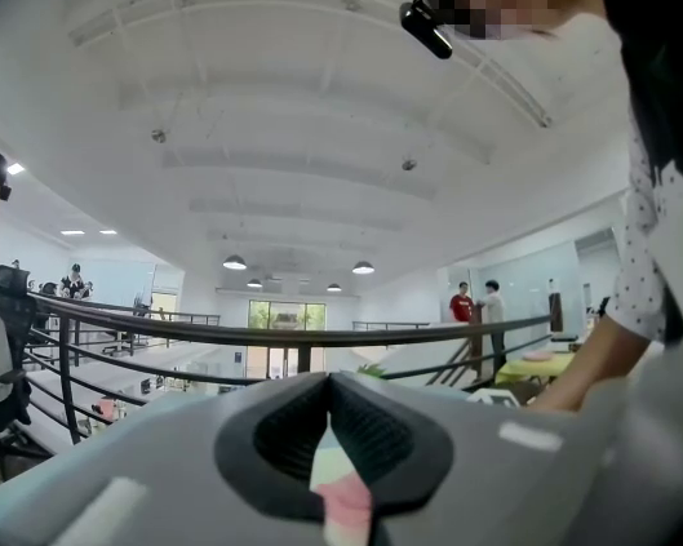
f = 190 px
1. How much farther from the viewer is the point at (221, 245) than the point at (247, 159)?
2.72 meters.
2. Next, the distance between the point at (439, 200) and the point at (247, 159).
4.25 meters.
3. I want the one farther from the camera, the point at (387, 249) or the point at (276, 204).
The point at (387, 249).
